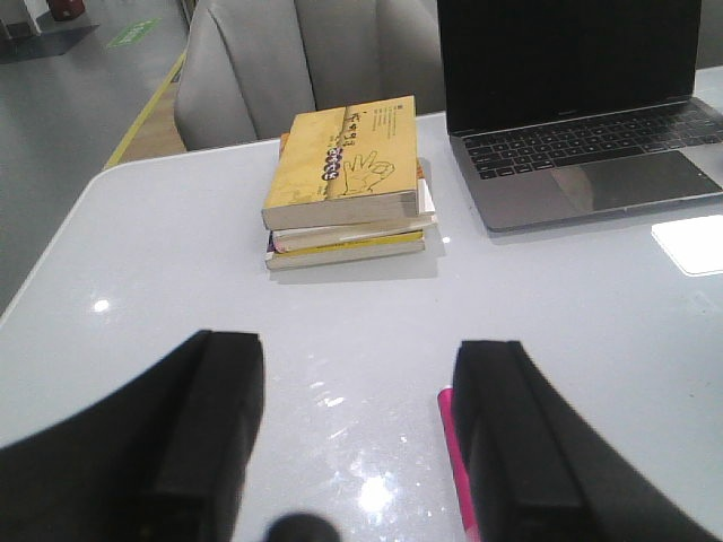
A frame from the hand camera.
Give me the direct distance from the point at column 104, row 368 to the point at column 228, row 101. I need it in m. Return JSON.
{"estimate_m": 0.604}

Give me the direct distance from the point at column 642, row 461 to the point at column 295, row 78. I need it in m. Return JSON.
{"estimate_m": 0.841}

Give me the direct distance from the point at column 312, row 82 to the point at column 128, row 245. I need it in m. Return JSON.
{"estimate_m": 0.531}

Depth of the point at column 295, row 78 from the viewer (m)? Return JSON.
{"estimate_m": 0.998}

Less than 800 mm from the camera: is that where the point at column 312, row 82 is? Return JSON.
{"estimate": false}

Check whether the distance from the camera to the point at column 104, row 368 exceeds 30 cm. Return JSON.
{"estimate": true}

